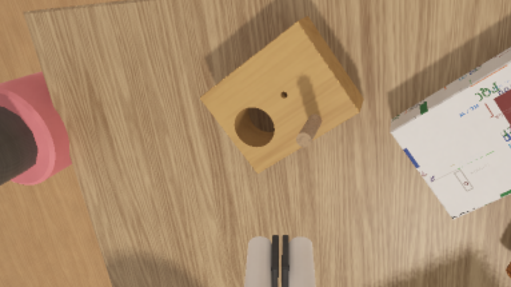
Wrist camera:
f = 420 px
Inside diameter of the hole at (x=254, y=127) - 0.028 meters
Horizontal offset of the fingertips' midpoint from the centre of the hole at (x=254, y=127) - 0.055 meters
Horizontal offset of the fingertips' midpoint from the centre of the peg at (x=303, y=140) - 0.014 meters
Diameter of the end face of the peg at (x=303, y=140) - 0.009 meters
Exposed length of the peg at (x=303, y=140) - 0.033 meters
